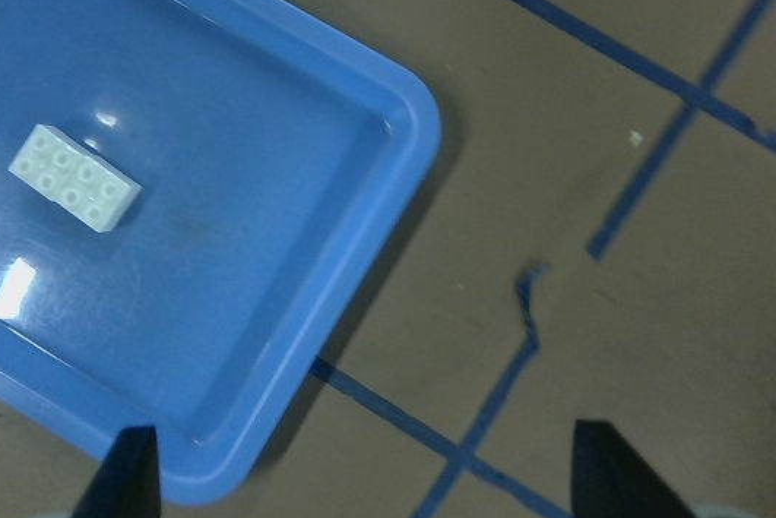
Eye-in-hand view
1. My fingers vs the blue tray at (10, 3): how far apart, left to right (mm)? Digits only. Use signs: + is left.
+192
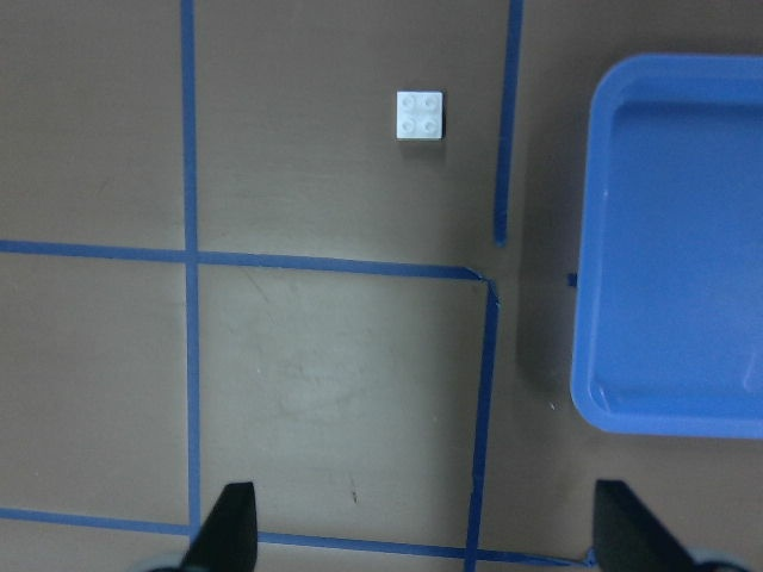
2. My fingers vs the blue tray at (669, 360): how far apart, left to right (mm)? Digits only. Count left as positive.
-182
